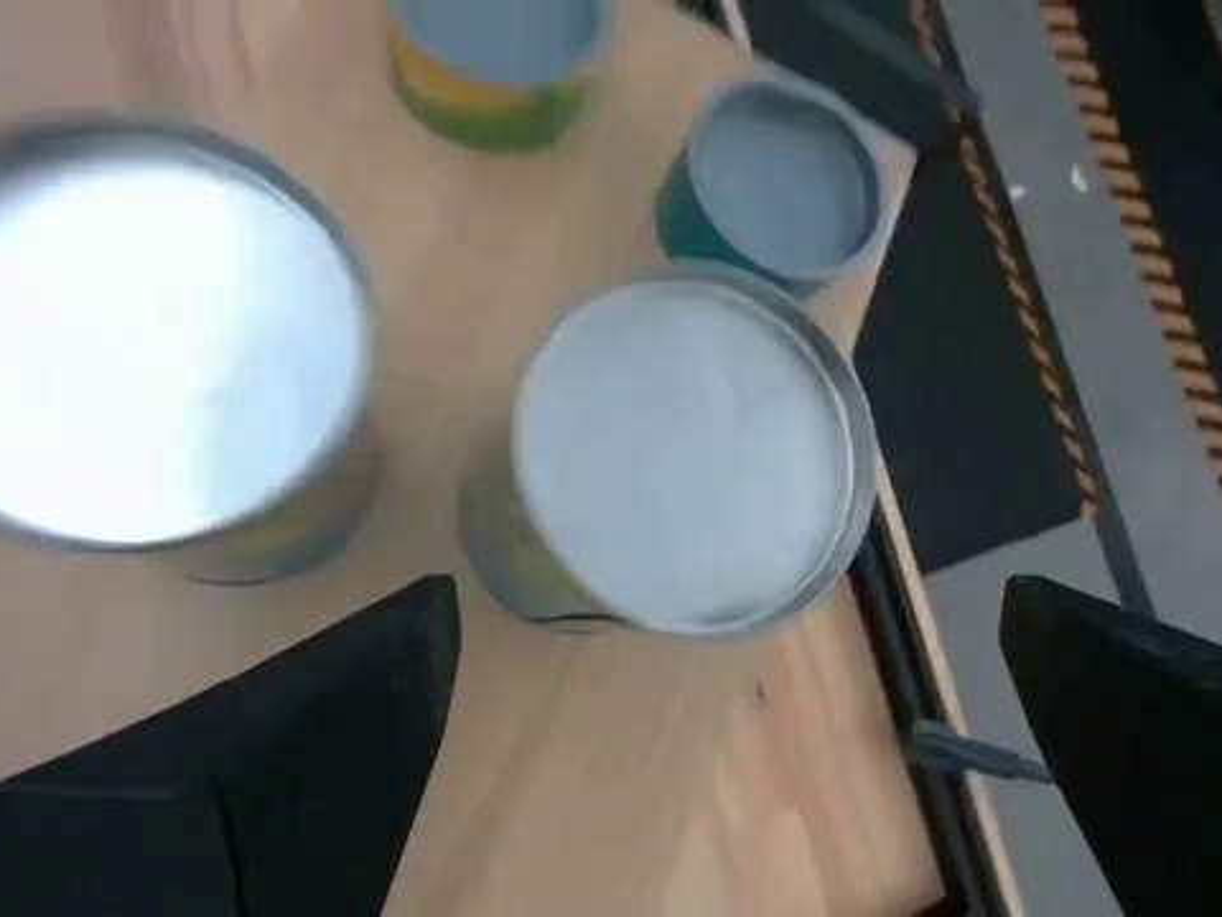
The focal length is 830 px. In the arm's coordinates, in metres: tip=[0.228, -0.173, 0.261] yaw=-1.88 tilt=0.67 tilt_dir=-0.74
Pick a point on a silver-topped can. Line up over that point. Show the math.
Silver-topped can: pixel (686, 462)
Going straight down, the gripper lands at: (670, 620)
Gap right in the image ~ 0.003 m
Gap up in the image ~ 0.027 m
Image right, in the arm's axes = (cos(yaw), sin(yaw)) = (cos(-1.88), sin(-1.88)) = (-0.304, -0.953)
Image up, in the arm's axes = (-sin(yaw), cos(yaw)) = (0.953, -0.304)
Move = gap right * image right + gap up * image up = 0.003 * (-0.304, -0.953) + 0.027 * (0.953, -0.304) = (0.025, -0.011) m
Target = tip + move = (0.228, -0.173) + (0.025, -0.011) = (0.253, -0.184) m
Length of the move = sqrt(0.025**2 + (-0.011)**2) = 0.027 m
Lined up before the move (within 0.02 m)? 0.027 >= 0.02, so no
